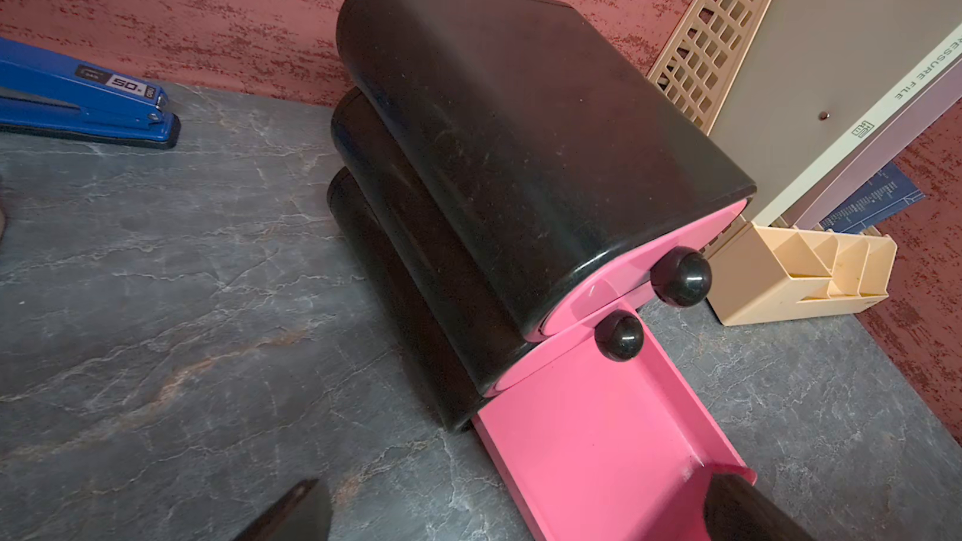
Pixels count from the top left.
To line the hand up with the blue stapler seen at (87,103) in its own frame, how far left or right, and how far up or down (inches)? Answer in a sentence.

In the gripper's frame, pointing the fingers straight at the blue stapler seen at (87,103) calls for a shift of 11.9 in left and 2.3 in up.

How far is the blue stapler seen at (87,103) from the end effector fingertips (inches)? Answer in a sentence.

The gap from the gripper tips to the blue stapler seen at (87,103) is around 15.3 in.

